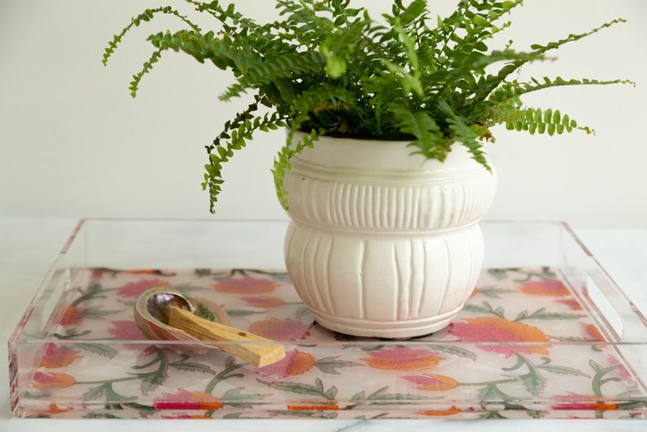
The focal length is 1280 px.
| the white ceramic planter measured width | 15.2 cm |
